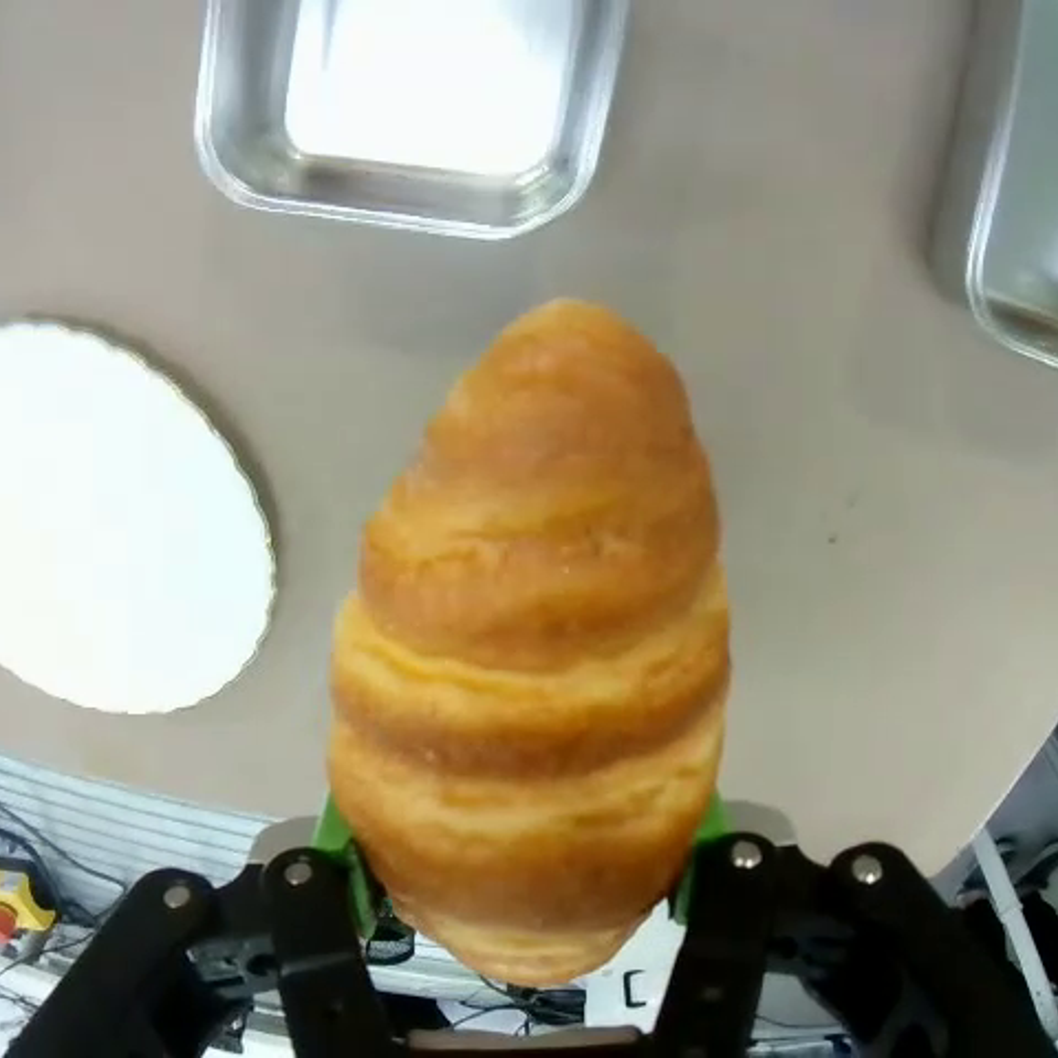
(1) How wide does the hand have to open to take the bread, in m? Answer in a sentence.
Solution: A gripper closing on the bread needs an opening of about 0.053 m.
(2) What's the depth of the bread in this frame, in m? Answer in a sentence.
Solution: Seen from the camera, the bread lies at a depth of 0.092 m.
